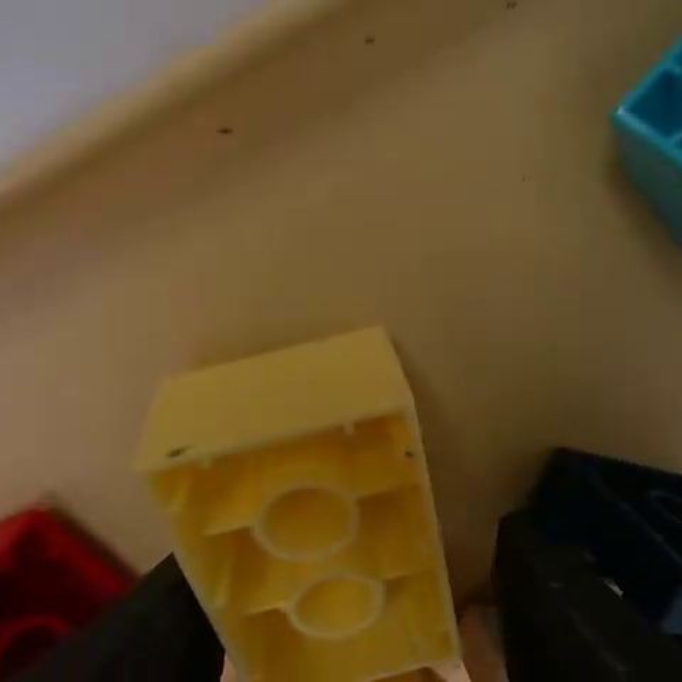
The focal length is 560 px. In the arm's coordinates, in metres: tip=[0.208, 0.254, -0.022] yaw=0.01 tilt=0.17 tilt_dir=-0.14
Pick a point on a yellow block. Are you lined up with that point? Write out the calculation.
Yellow block: at (280, 398)
Where the gripper would land: (367, 547)
Error right in the picture: about -0.013 m
Error up in the picture: about 0.036 m
Picture right, in the arm's axes = (cos(yaw), sin(yaw)) = (cos(0.01), sin(0.01)) = (1.000, 0.010)
Picture up, in the arm's axes = (-sin(yaw), cos(yaw)) = (-0.010, 1.000)
Move = error right * picture right + error up * picture up = -0.013 * (1.000, 0.010) + 0.036 * (-0.010, 1.000) = (-0.013, 0.036) m
Goal = tip + move = (0.208, 0.254) + (-0.013, 0.036) = (0.195, 0.290) m
Length of the move = sqrt((-0.013)^2 + 0.036^2) = 0.038 m
Lined up (within 0.02 m)? 0.038 >= 0.02, so no
